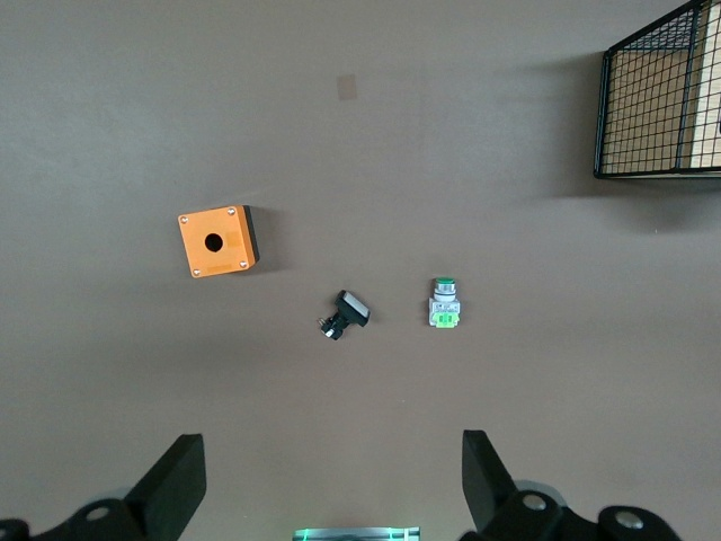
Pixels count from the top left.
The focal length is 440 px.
<question>In gripper-forward terms, how far away is the orange box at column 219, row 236 from the tips? Tell me briefly.</question>
<answer>14.3 in from the fingertips.</answer>
<question>For the fingers to point straight at the orange box, how much horizontal and vertical travel is needed? Answer in a sentence.</question>
<answer>Shift it 6.4 in to the left and 3.0 in up.</answer>
